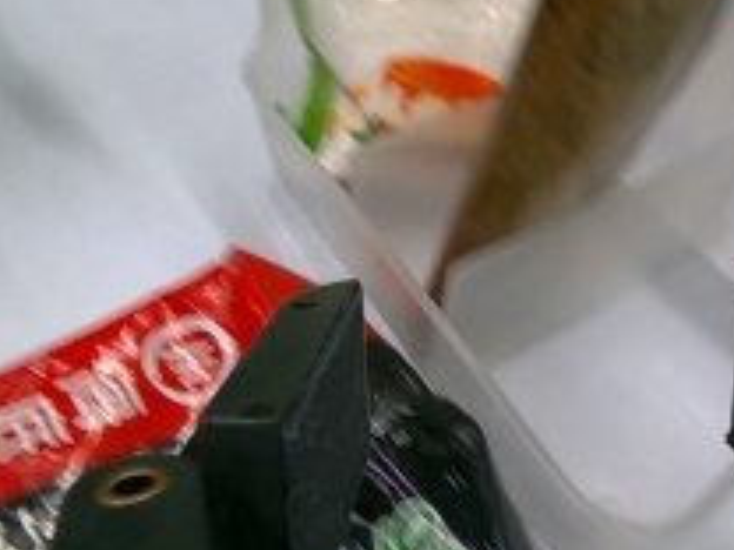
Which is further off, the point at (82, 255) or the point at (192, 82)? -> point at (192, 82)
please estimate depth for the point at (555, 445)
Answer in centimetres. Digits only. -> 23.3
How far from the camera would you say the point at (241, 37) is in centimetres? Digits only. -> 39.3
